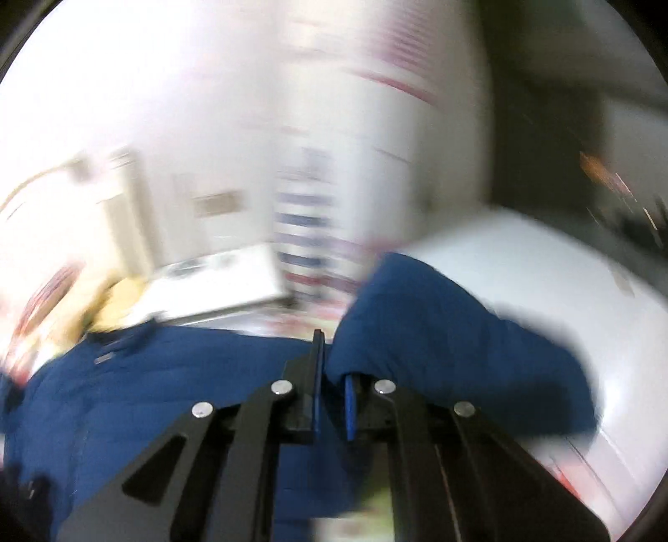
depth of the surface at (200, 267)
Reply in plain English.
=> The range from the camera to the surface at (200, 267) is 0.893 metres.
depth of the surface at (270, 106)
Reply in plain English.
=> The range from the camera to the surface at (270, 106) is 0.811 metres.
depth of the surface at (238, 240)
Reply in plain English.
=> The range from the camera to the surface at (238, 240) is 1.015 metres.
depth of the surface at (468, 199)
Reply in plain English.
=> The range from the camera to the surface at (468, 199) is 0.629 metres.
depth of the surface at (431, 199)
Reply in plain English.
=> The range from the camera to the surface at (431, 199) is 0.599 metres.
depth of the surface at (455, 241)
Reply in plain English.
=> The range from the camera to the surface at (455, 241) is 0.412 metres.
